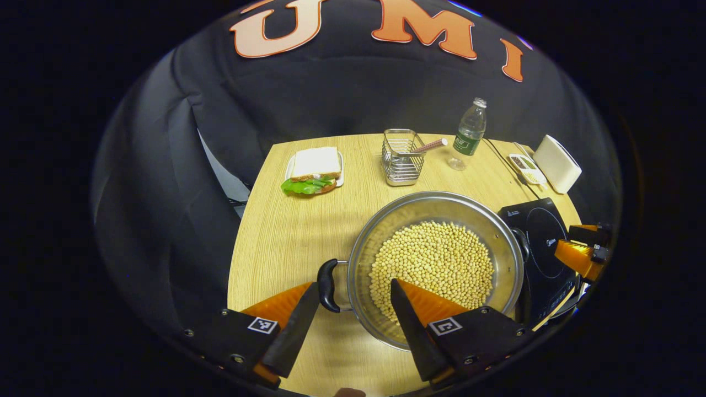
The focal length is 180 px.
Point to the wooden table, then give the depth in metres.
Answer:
(287, 231), 0.313 metres

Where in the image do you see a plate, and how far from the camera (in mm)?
[341, 181], 377 mm

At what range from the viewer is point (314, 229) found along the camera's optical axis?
315 millimetres

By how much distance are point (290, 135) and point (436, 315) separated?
71.6 cm

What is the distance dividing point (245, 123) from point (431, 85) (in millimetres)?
687

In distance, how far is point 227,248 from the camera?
64.0cm

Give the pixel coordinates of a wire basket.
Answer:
[401,156]

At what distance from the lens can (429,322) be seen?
69 millimetres

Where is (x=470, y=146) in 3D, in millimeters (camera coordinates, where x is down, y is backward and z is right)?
(-148, -330, 275)

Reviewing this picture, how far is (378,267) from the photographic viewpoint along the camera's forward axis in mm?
244

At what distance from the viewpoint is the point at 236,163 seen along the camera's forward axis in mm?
635

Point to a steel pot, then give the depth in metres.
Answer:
(380, 231), 0.248 metres

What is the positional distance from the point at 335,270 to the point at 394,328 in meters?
0.139

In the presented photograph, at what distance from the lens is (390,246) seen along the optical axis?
10.43 inches

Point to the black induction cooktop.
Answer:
[543, 242]

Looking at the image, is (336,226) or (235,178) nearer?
(336,226)

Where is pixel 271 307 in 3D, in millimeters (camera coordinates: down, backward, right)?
(80, -88, -54)

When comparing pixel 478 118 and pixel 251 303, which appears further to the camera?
pixel 478 118

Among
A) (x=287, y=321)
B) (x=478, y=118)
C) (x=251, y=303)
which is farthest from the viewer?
(x=478, y=118)

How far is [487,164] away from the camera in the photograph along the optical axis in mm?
419

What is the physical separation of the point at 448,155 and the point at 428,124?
211mm

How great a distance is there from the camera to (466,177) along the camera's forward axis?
0.383m
